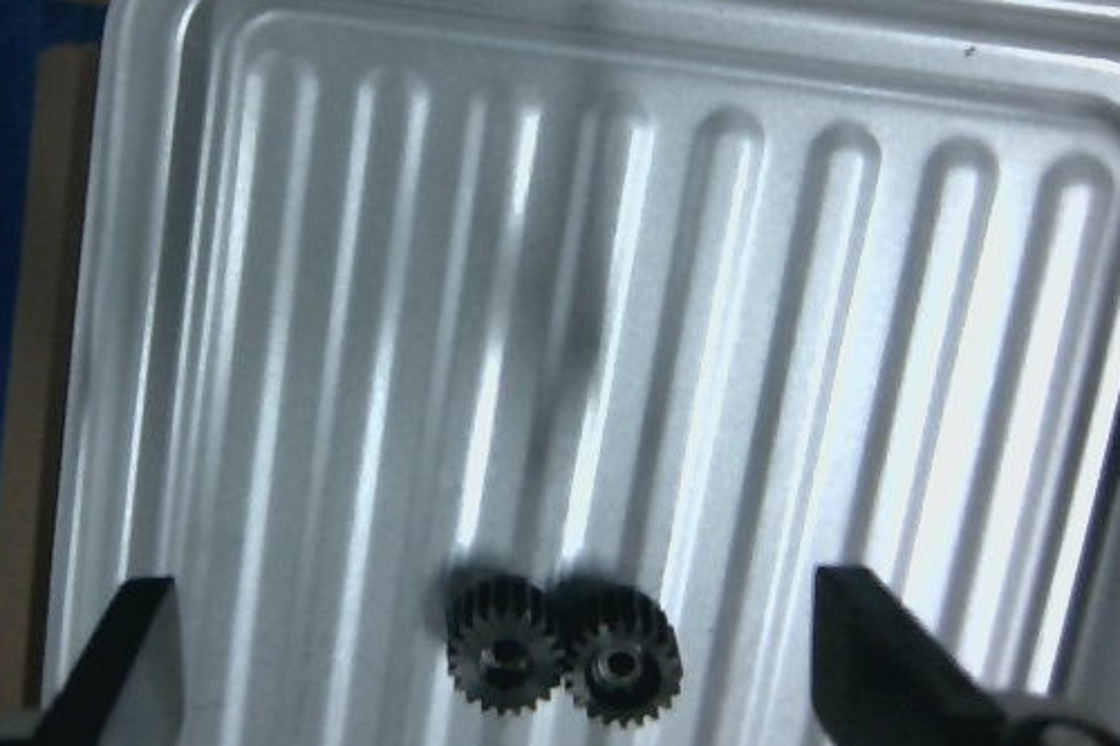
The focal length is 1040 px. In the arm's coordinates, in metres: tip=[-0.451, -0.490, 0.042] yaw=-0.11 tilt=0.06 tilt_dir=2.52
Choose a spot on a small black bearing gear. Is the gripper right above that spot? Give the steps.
Small black bearing gear: pixel (505, 650)
Where the gripper would land: (485, 506)
Error right in the picture ≈ 0.004 m
Error up in the picture ≈ -0.025 m
Picture right, in the arm's axes = (cos(yaw), sin(yaw)) = (cos(-0.11), sin(-0.11)) = (0.994, -0.110)
Picture up, in the arm's axes = (-sin(yaw), cos(yaw)) = (0.110, 0.994)
Move = error right · picture right + error up · picture up = 0.004 · (0.994, -0.110) + (-0.025) · (0.110, 0.994) = (0.001, -0.025) m
New position = tip + move = (-0.451, -0.490) + (0.001, -0.025) = (-0.450, -0.515) m
Length of the move = √(0.001² + (-0.025)²) = 0.025 m
Lined up (within 0.02 m)? 0.025 ≥ 0.02, so no
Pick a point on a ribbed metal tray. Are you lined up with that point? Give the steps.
Ribbed metal tray: pixel (545, 252)
Where the gripper would land: (485, 506)
Error right in the picture ≈ 0.012 m
Error up in the picture ≈ 0.049 m
Picture right, in the arm's axes = (cos(yaw), sin(yaw)) = (cos(-0.11), sin(-0.11)) = (0.994, -0.110)
Picture up, in the arm's axes = (-sin(yaw), cos(yaw)) = (0.110, 0.994)
Move = error right · picture right + error up · picture up = 0.012 · (0.994, -0.110) + 0.049 · (0.110, 0.994) = (0.017, 0.047) m
New position = tip + move = (-0.451, -0.490) + (0.017, 0.047) = (-0.434, -0.443) m
Length of the move = √(0.017² + 0.047²) = 0.050 m
Lined up (within 0.02 m)? 0.050 ≥ 0.02, so no
